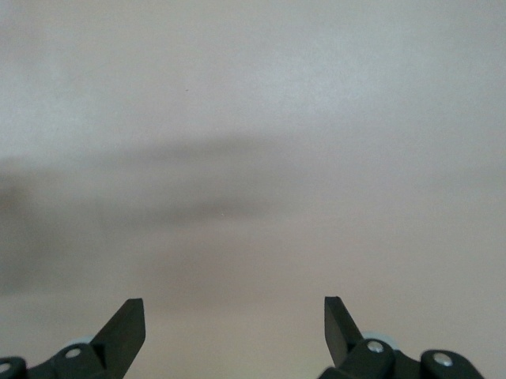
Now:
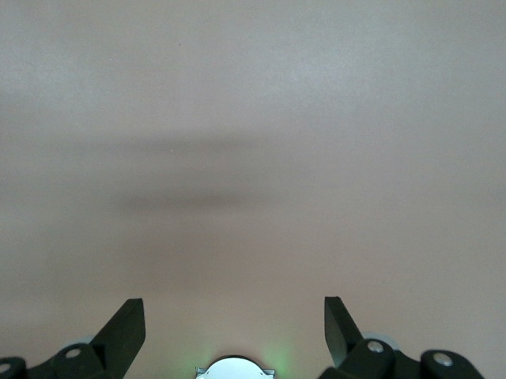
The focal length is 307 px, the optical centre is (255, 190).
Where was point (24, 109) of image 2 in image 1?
[32, 170]
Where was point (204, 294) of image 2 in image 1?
[231, 347]
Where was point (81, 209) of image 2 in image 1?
[95, 267]
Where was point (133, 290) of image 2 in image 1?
[155, 347]
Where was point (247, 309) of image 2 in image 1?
[278, 360]
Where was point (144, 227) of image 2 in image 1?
[162, 281]
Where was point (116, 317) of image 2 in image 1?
on the gripper
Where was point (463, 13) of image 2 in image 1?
[494, 28]
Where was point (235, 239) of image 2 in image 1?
[260, 288]
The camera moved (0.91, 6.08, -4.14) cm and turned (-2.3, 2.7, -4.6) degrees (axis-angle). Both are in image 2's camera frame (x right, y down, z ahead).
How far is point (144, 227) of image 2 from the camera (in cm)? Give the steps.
Same point in image 1: (162, 281)
Lens distortion: small
Without the rotation = (162, 281) rotated by (2.3, -2.7, 4.6) degrees = (140, 261)
Disparity in y = 261 - 227 = 34 px
Pixels from centre = 261 - 190 = 71 px
Depth = (focal length * move down - pixels from centre * move ahead) / disparity = (307 * 6.08 - 71 * (-4.14)) / 34 = (1866.56 - (-293.94)) / 34 = 2160.5 / 34 = 63.5 cm
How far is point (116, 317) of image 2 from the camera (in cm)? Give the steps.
Same point in image 1: it moves with the camera, so can't triangulate
Depth: about 12.9 cm
